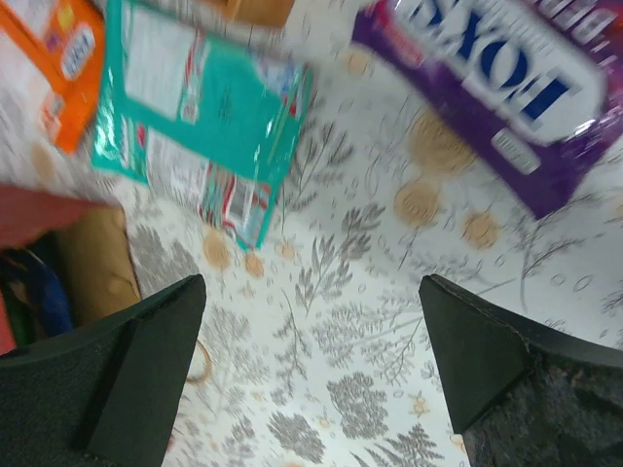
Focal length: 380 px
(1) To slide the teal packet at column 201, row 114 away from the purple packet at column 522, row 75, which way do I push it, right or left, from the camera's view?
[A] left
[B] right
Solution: A
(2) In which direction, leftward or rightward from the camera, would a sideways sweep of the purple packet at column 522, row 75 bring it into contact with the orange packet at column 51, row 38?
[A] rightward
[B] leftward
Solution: B
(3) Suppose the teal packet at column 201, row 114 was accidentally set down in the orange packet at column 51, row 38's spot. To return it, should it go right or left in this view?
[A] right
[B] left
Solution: A
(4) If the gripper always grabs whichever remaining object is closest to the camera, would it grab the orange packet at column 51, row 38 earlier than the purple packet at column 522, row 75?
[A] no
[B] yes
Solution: A
